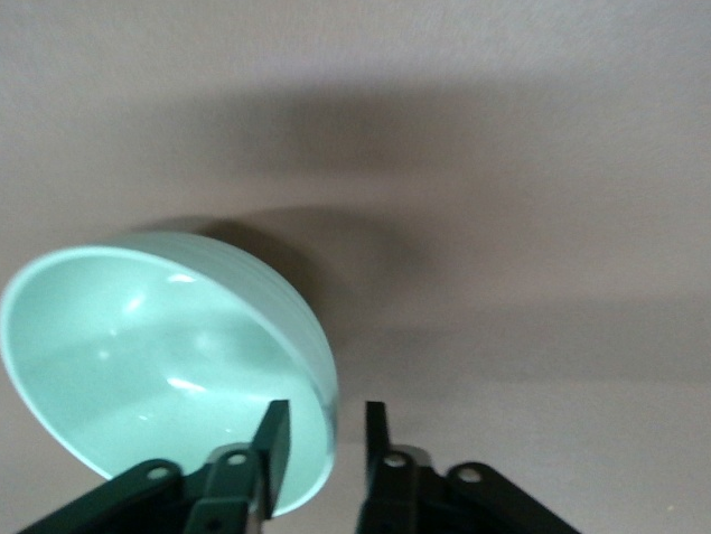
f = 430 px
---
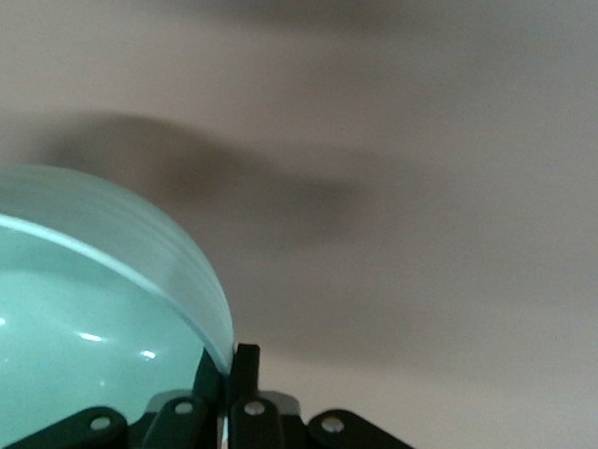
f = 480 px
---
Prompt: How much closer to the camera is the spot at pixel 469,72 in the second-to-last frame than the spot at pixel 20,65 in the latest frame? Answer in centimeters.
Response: 3.4 centimetres

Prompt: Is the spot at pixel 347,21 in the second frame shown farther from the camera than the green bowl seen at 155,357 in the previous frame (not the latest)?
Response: no

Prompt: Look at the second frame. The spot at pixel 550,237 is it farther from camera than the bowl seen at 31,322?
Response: yes

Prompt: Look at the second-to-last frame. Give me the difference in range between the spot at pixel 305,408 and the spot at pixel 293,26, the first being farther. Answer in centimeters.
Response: 4.9 centimetres

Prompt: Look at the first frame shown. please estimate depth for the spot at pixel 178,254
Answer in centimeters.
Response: 14.4 centimetres

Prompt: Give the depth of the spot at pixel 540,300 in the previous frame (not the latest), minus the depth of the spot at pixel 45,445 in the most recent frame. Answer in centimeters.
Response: 7.5 centimetres

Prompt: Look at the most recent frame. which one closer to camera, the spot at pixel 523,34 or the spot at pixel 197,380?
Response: the spot at pixel 197,380

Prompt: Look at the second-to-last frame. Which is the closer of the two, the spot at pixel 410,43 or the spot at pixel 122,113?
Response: the spot at pixel 410,43

